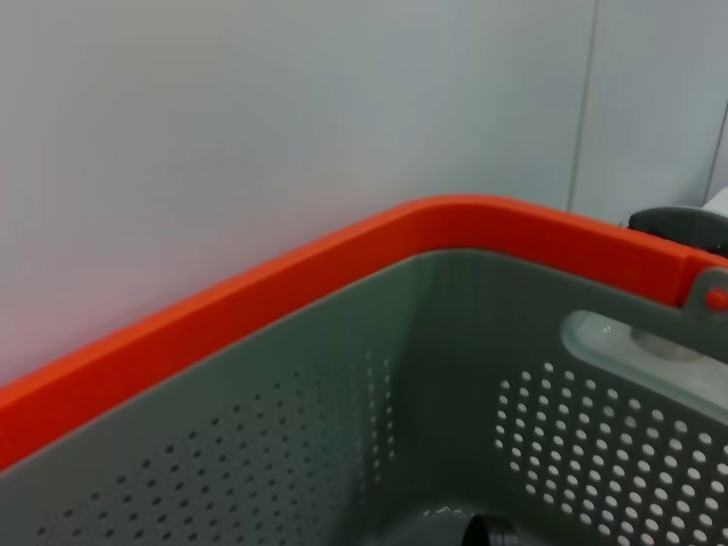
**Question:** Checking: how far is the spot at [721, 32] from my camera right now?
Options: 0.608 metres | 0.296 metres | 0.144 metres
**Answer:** 0.608 metres

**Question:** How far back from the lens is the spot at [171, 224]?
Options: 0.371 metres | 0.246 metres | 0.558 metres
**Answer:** 0.246 metres

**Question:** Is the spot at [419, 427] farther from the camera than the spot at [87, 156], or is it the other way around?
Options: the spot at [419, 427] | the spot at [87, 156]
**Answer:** the spot at [419, 427]

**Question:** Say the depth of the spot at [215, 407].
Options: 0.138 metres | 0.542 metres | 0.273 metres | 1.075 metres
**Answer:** 0.273 metres

